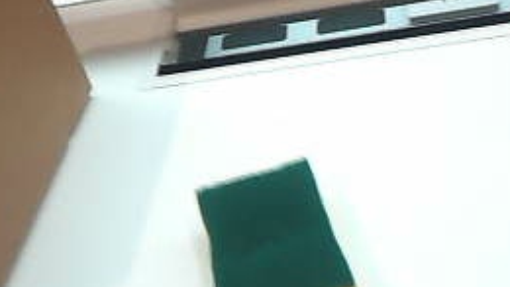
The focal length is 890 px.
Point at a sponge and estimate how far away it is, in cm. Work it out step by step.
Position in the image: (275, 260)
Opposite edges: (212, 280), (338, 241)
Size in pixels = √((338 - 212)² + (280 - 241)²) = 132 px
True size ≈ 6.8 cm
Depth = focal length × true size / size in pixels = 890 × 6.8 / 132 = 45.8 cm
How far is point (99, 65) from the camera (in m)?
0.729
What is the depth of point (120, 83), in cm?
69.7
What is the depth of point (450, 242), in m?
0.479
